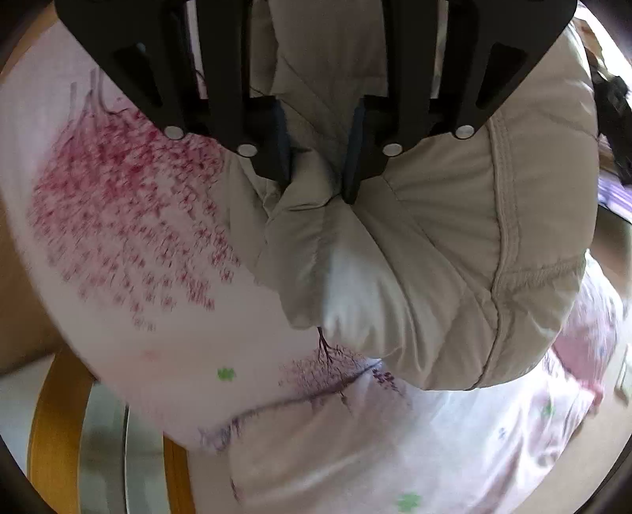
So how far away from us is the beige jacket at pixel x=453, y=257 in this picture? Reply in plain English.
Around 0.144 m.
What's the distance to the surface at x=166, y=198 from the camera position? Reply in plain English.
Depth: 0.144 m.
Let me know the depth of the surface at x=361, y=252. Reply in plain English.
It's 0.115 m away.
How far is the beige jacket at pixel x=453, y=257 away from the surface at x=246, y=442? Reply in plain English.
It's about 0.305 m.
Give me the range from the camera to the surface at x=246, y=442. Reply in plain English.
About 0.226 m.
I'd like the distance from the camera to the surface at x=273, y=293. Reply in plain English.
Depth: 0.203 m.
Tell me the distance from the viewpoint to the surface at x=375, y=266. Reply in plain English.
About 0.119 m from the camera.
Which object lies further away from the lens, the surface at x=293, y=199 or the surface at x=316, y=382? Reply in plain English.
The surface at x=316, y=382 is further.
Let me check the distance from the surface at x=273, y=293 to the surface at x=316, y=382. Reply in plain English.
About 0.151 m, straight-line.
